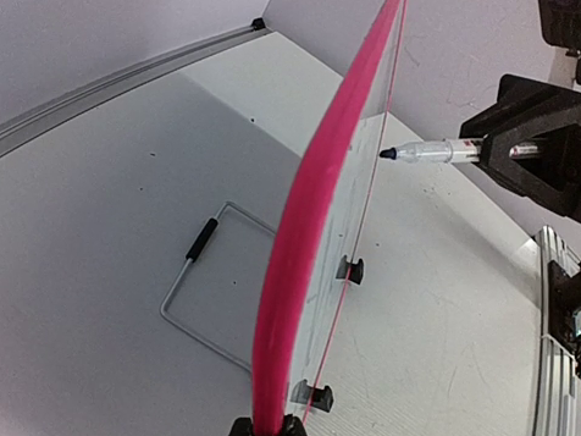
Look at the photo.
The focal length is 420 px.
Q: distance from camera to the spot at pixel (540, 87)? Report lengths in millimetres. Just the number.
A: 188
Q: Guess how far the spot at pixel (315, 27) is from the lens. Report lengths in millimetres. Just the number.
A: 789
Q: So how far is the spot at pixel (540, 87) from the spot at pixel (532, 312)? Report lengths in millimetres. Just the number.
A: 552
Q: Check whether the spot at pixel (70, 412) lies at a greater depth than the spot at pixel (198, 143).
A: no
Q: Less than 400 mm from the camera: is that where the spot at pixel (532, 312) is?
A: no
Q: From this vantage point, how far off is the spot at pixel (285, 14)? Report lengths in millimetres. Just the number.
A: 801
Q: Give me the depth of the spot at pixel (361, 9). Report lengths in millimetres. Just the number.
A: 728
